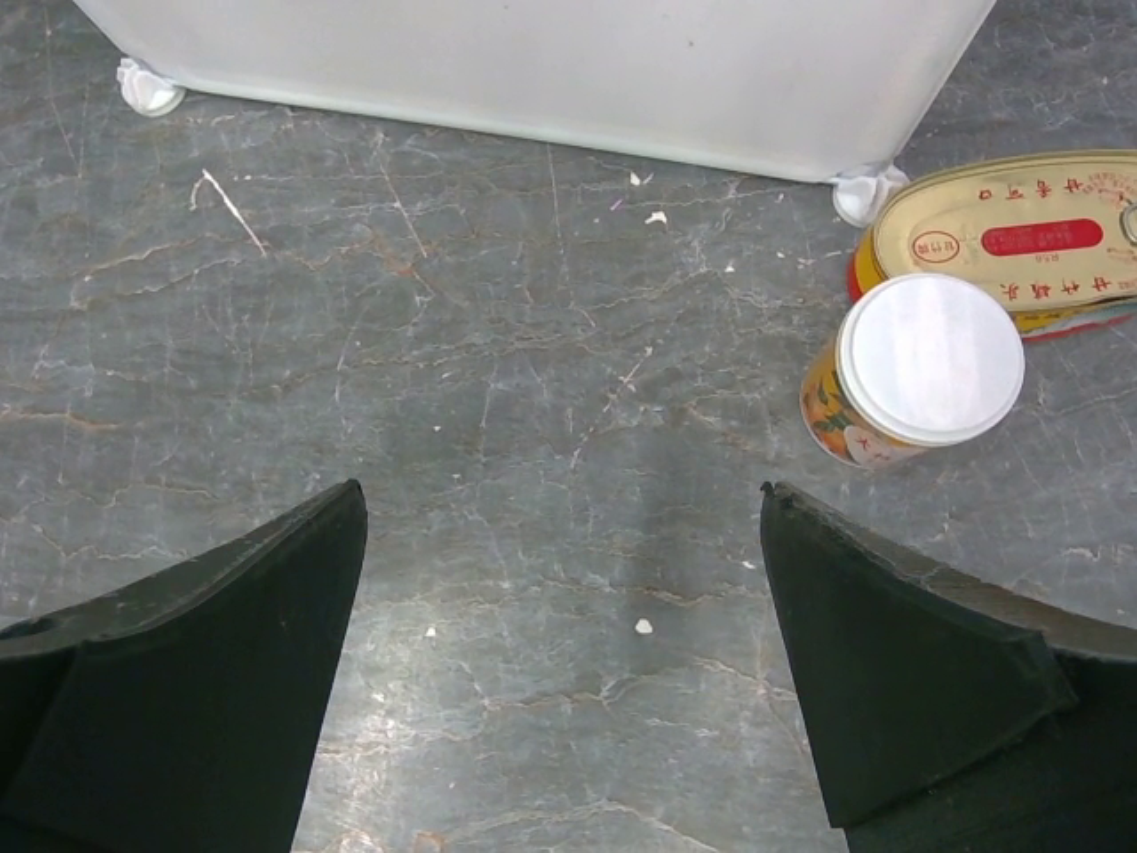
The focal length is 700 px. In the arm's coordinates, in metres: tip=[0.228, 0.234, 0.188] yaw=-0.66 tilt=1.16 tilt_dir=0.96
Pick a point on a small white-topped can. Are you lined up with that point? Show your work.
Small white-topped can: at (931, 366)
Going straight down, the gripper lands at: (603, 565)
Gap right in the image ≈ 0.127 m
Gap up in the image ≈ 0.065 m
Image right, in the arm's axes = (cos(yaw), sin(yaw)) = (cos(-0.66), sin(-0.66)) = (0.790, -0.613)
Image up, in the arm's axes = (-sin(yaw), cos(yaw)) = (0.613, 0.790)
Move = gap right × image right + gap up × image up = 0.127 × (0.790, -0.613) + 0.065 × (0.613, 0.790) = (0.140, -0.027) m
Goal = tip + move = (0.228, 0.234) + (0.140, -0.027) = (0.368, 0.207) m
Distance to move = √(0.140² + (-0.027)²) = 0.143 m
Lined up (within 0.02 m)? 0.143 ≥ 0.02, so no
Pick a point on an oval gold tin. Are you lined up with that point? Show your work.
Oval gold tin: at (1022, 231)
Going straight down, the gripper lands at: (603, 565)
Gap right in the image ≈ 0.187 m
Gap up in the image ≈ 0.138 m
Image right, in the arm's axes = (cos(yaw), sin(yaw)) = (cos(-0.66), sin(-0.66)) = (0.790, -0.613)
Image up, in the arm's axes = (-sin(yaw), cos(yaw)) = (0.613, 0.790)
Move = gap right × image right + gap up × image up = 0.187 × (0.790, -0.613) + 0.138 × (0.613, 0.790) = (0.232, -0.006) m
Goal = tip + move = (0.228, 0.234) + (0.232, -0.006) = (0.460, 0.228) m
Distance to move = √(0.232² + (-0.006)²) = 0.232 m
Lined up (within 0.02 m)? 0.232 ≥ 0.02, so no
